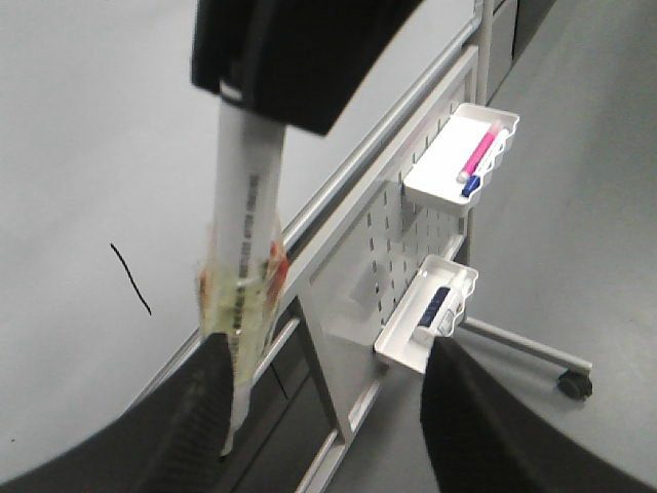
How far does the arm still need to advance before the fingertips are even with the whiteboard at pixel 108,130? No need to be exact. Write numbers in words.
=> One hundred fifty-six millimetres.
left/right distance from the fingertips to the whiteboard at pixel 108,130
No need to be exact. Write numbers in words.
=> Left by one hundred six millimetres.
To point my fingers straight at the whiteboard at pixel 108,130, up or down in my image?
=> Up.
